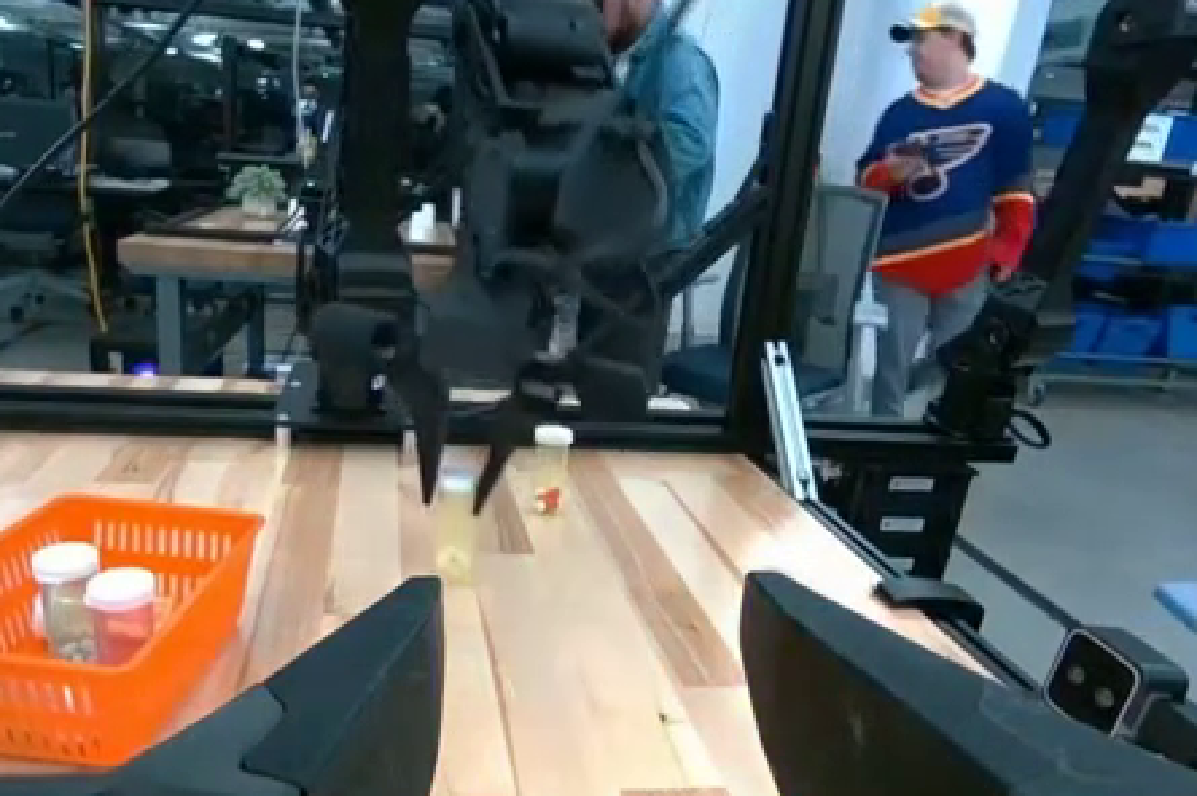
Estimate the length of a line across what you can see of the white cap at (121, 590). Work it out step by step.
Physical span ~ 2.6 cm
Edges: (87, 590), (154, 590)
Apparent span = 154 - 87 = 67 px
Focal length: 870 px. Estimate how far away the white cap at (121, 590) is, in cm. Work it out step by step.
Distance = focal length * physical span / apparent span = 870 * 2.6 / 67 = 33.8 cm
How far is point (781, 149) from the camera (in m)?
0.730
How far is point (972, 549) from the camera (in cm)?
272.1
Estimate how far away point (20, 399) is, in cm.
73.6
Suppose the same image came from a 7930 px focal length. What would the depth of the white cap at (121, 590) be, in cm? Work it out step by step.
Distance = focal length * physical span / apparent span = 7930 * 2.6 / 67 = 307.7 cm
